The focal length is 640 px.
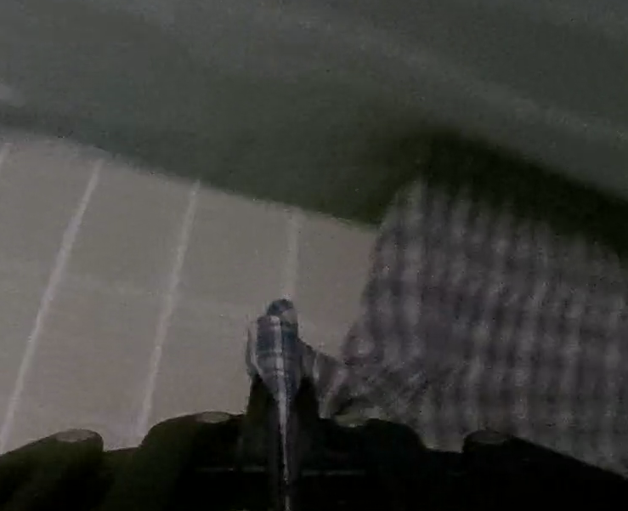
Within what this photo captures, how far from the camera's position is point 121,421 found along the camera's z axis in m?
0.141

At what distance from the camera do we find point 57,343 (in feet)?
0.484

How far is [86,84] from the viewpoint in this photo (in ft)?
0.580

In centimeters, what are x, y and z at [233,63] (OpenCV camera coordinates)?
(-2.2, -5.2, 16.6)

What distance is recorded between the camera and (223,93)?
6.87 inches

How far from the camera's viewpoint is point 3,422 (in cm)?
13.2

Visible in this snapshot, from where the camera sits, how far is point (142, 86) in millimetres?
175

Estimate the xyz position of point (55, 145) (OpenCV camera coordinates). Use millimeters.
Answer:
(-80, -34, 184)

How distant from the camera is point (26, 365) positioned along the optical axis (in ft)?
0.465

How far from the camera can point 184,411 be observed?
0.482ft

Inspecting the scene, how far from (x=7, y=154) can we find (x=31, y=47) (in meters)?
0.034

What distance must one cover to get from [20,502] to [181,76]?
5.19 inches

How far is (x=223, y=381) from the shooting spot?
15.5 cm

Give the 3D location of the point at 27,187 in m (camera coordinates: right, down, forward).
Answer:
(-0.084, -0.019, 0.172)
